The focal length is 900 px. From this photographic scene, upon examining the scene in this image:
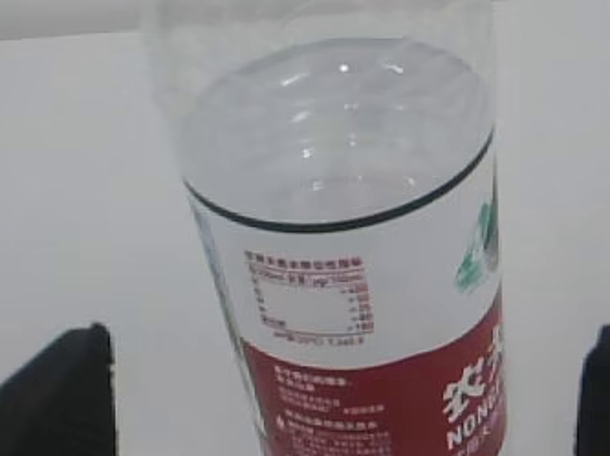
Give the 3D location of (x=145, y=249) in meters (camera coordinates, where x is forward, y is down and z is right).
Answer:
(0.353, 0.008, -0.062)

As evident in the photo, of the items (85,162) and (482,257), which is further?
(85,162)

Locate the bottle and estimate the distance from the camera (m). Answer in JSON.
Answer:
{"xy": [363, 315], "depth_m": 0.169}

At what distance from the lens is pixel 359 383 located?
0.181 metres

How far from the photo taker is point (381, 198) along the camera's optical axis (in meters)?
0.154

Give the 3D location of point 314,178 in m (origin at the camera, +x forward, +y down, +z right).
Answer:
(0.152, -0.008, 0.002)

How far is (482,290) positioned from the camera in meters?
0.181

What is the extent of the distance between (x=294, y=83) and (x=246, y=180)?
0.064ft

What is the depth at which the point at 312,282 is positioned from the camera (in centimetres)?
16.3

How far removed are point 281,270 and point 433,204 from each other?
3.0 centimetres

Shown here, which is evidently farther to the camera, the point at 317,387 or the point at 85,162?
the point at 85,162

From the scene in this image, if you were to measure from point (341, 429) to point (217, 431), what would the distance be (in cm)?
10.0

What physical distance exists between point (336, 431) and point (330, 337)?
28mm

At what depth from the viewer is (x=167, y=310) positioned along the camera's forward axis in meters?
0.326

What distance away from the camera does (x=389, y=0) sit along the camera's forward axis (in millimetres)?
475

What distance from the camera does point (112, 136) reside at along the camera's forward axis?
41.9cm

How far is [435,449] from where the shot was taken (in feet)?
0.648

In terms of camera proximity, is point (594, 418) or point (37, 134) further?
point (37, 134)
